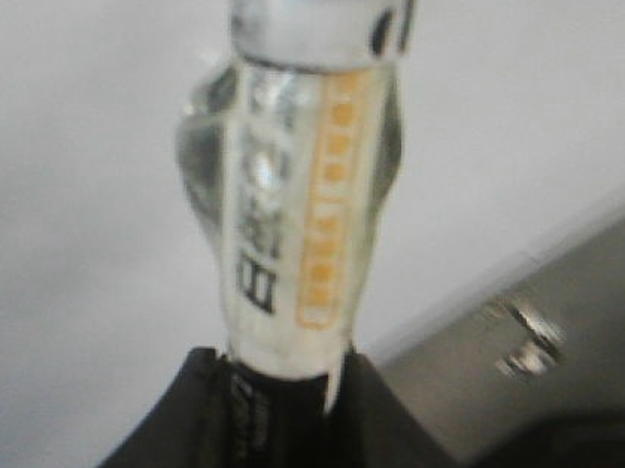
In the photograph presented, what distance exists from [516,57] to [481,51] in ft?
0.06

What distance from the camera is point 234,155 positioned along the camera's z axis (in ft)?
0.27

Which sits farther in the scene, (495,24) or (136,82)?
(495,24)

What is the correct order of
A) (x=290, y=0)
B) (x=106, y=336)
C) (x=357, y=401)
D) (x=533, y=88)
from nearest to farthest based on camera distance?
(x=290, y=0) → (x=357, y=401) → (x=106, y=336) → (x=533, y=88)

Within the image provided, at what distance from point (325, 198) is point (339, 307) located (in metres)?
0.02

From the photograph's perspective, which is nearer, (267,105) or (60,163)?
(267,105)

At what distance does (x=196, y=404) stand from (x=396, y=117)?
0.147 feet

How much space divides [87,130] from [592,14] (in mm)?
188

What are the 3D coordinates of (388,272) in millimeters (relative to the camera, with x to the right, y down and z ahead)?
(32, 16, 307)

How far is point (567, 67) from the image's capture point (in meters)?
0.29

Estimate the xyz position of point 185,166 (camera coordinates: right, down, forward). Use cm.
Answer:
(-1.6, -0.9, 9.3)

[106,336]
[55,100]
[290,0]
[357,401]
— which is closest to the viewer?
[290,0]

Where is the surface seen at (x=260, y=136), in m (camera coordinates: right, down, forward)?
(-0.006, -0.010, 0.078)

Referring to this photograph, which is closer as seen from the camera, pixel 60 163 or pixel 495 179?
pixel 60 163

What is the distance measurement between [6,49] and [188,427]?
0.15 metres

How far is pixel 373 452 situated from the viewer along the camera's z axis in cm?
8.4

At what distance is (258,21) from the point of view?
72 millimetres

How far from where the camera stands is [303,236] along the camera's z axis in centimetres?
8.4

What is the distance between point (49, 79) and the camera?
0.670 ft

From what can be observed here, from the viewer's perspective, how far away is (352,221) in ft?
0.28

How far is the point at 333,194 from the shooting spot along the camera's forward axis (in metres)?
0.08

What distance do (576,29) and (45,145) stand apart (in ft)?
0.64

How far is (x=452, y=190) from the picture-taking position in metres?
0.30
